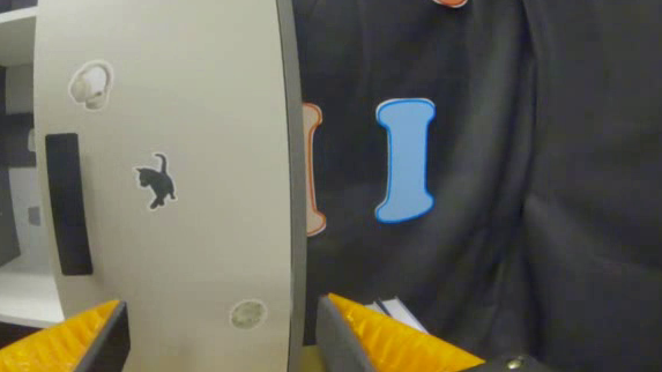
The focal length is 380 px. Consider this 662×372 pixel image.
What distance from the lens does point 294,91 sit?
39.8 cm

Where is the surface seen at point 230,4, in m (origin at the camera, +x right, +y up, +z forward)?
(-0.101, 0.231, 0.353)

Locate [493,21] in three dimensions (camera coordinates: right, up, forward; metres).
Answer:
(0.471, 0.458, 0.828)

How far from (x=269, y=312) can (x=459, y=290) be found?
28.98 inches

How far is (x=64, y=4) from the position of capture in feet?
0.894

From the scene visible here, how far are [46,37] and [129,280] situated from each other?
334mm

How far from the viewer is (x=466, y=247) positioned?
95.7 centimetres

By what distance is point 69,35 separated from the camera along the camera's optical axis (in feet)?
0.936

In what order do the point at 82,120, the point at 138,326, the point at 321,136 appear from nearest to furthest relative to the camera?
the point at 82,120, the point at 138,326, the point at 321,136

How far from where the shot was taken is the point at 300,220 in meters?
0.427

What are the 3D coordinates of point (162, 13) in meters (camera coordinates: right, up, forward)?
(-0.172, 0.213, 0.324)

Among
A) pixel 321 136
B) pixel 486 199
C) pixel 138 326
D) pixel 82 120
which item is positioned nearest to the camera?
pixel 82 120

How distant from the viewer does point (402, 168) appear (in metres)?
0.854

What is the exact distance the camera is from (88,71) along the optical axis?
0.998 feet

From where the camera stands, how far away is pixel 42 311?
37.7 cm

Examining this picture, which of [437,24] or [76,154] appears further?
[437,24]

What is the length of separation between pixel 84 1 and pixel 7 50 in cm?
27.0

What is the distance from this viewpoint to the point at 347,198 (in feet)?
2.734

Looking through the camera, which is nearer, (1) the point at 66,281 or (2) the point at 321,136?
(1) the point at 66,281

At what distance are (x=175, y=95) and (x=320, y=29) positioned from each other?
49.1 centimetres

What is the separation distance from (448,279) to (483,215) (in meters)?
0.212

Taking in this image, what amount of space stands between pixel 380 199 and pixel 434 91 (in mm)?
312
